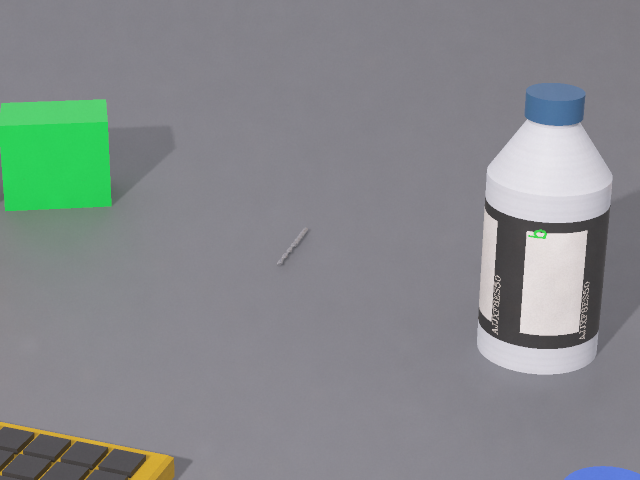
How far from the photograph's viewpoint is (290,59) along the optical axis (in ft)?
4.360

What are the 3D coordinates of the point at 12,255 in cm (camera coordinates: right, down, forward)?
(-18.8, 0.9, 94.6)

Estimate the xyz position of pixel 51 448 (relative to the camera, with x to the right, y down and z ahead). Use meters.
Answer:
(-0.123, 0.095, 0.708)

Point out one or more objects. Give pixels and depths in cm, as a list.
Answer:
- bottle (544,240): 78.4 cm

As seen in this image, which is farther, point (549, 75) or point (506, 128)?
point (549, 75)

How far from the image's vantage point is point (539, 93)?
0.783 m

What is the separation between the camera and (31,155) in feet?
3.275

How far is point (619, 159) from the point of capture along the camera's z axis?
1113 mm

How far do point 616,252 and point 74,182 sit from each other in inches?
13.77

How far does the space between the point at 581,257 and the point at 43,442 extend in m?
0.285

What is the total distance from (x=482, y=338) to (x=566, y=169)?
11.0 cm

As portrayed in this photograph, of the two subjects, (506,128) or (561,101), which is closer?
(561,101)

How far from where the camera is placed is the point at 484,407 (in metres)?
0.782

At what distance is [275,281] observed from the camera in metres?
0.916

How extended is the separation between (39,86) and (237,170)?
25.0 cm

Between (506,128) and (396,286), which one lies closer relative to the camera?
(396,286)

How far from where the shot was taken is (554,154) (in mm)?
778

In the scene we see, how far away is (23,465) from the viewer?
69.5 centimetres
